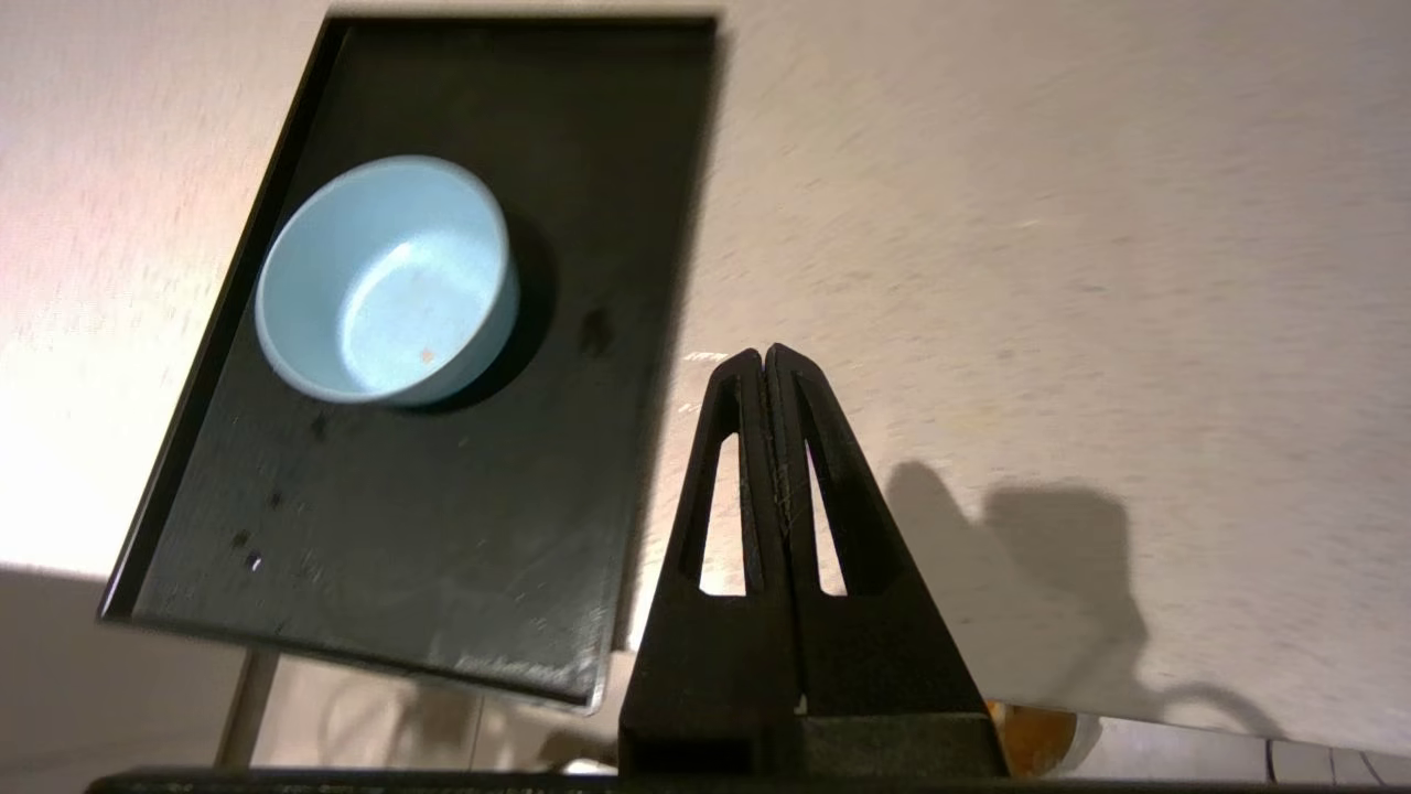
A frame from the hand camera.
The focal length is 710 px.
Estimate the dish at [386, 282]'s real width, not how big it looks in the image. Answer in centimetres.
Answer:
about 13.3 centimetres
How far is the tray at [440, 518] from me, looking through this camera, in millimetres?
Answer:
about 332 millimetres
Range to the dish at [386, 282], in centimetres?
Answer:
about 37.8 centimetres
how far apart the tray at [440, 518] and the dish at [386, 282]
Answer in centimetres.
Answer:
about 13.6 centimetres
